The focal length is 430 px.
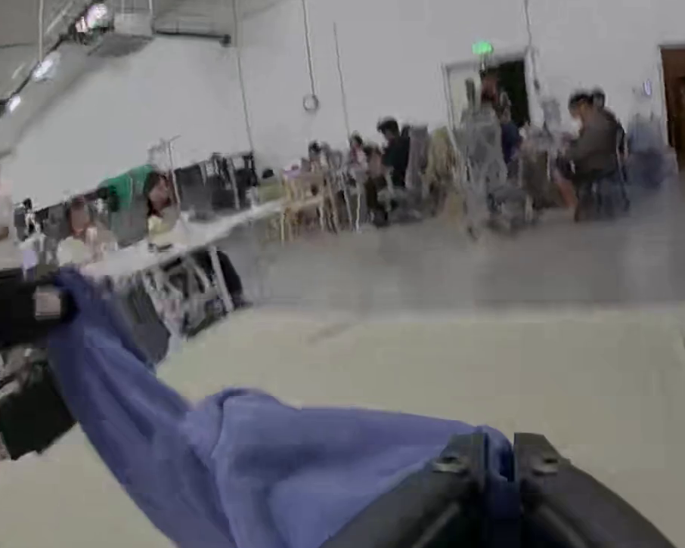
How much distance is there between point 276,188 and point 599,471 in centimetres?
555.9

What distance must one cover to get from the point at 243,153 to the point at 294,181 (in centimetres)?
372.2

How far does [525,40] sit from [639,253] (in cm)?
458.5

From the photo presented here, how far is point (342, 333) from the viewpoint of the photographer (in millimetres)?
1351

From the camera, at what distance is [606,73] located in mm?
5086

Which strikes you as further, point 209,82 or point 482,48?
point 209,82

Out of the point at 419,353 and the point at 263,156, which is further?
the point at 263,156

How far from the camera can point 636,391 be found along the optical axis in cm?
70.2

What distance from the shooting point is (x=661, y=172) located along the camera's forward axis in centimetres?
434.9

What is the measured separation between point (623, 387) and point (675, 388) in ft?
0.370

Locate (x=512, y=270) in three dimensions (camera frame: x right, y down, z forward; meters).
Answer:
(1.231, -0.023, 2.970)

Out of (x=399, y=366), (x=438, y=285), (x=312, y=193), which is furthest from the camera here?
(x=312, y=193)

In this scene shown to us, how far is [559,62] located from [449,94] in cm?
188.8

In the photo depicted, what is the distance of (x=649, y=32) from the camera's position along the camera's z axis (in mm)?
4476

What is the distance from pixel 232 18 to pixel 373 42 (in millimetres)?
3534

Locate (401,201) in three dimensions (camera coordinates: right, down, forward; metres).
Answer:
(0.683, -0.855, 5.018)

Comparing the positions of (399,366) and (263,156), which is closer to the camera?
(399,366)

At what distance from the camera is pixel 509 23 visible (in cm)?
558.7

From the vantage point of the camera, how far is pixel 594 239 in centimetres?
315.2

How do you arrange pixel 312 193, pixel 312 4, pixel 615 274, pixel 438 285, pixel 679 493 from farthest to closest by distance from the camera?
pixel 312 4 > pixel 312 193 > pixel 438 285 > pixel 615 274 > pixel 679 493

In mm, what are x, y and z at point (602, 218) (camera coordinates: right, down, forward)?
(2527, -546, 3657)

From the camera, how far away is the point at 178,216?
265.8 centimetres

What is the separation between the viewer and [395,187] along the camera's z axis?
4888 millimetres
